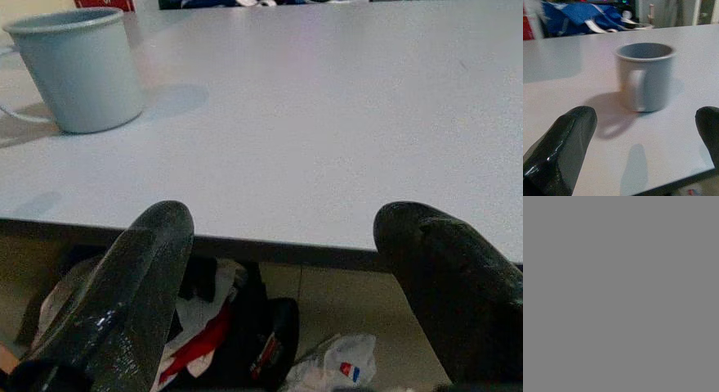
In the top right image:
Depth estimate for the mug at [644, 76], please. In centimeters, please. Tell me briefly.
The camera sees the mug at [644, 76] at a depth of 20.0 centimeters.
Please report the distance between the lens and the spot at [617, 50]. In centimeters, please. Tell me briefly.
The distance between the lens and the spot at [617, 50] is 23.1 centimeters.
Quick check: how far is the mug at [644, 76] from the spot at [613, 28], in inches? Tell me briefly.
Measured point to point, the mug at [644, 76] and the spot at [613, 28] are 28.1 inches apart.
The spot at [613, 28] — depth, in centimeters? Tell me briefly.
The spot at [613, 28] sits 83.3 centimeters from the camera.
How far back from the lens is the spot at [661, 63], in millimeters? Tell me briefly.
From the viewpoint of this photo, the spot at [661, 63] is 197 millimeters away.
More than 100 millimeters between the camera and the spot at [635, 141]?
Yes
